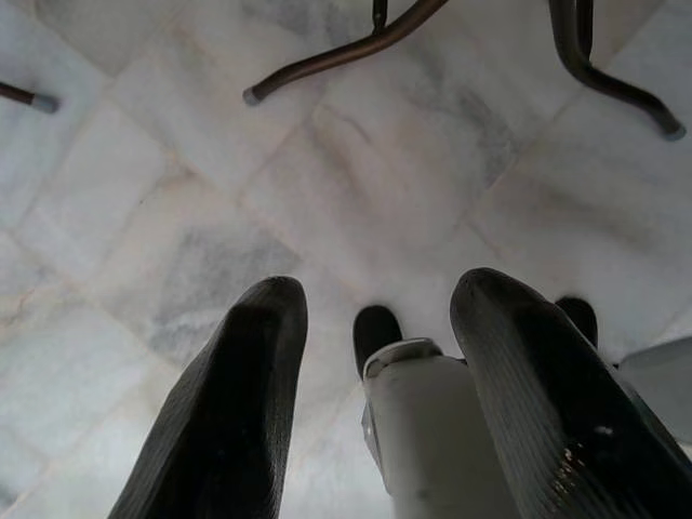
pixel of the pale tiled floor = x=216, y=195
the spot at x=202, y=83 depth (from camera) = 27.5 inches
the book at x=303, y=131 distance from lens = Can't see any book
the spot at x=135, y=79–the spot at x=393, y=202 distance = 18.1 inches
